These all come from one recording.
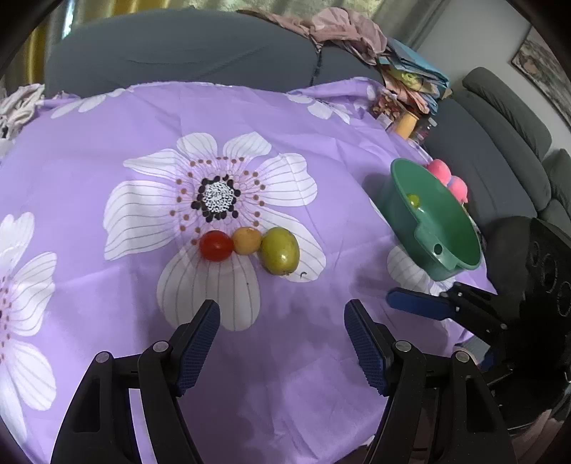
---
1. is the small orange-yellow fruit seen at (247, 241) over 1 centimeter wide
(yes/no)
Yes
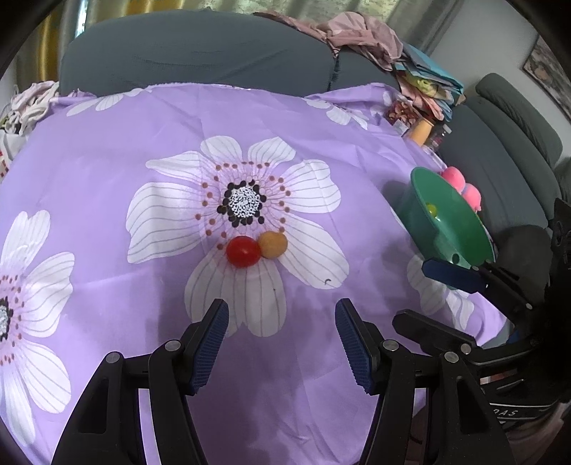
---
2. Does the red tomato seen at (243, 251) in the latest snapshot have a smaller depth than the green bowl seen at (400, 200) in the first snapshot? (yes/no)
Yes
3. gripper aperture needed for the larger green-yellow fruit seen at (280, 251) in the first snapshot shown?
Roughly 3.6 centimeters
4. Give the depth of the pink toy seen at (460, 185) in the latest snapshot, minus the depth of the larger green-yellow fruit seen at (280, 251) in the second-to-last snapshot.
31.6 centimeters
